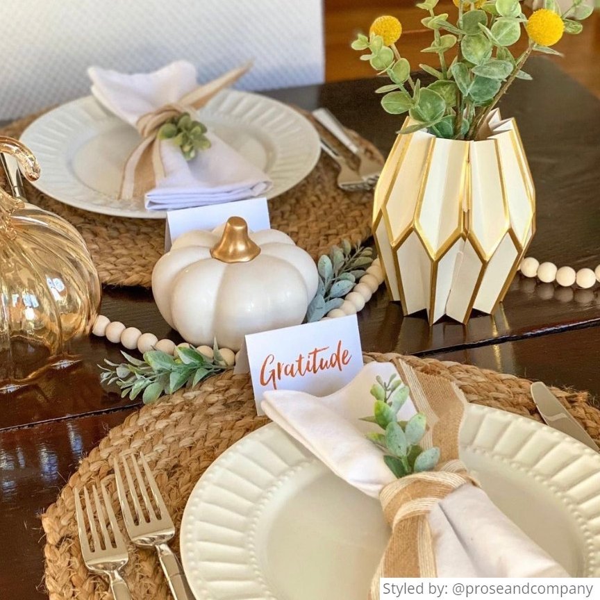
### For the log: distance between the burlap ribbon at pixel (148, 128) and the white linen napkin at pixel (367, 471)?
Somewhere around 504 millimetres.

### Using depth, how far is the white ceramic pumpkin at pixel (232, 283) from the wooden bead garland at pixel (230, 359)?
Roughly 56 millimetres in a straight line.

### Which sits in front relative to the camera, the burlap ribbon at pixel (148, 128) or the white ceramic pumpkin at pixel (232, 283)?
the white ceramic pumpkin

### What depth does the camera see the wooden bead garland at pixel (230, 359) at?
It's roughly 902 millimetres from the lens.

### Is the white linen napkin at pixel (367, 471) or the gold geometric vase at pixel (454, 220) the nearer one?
The white linen napkin sits closer.

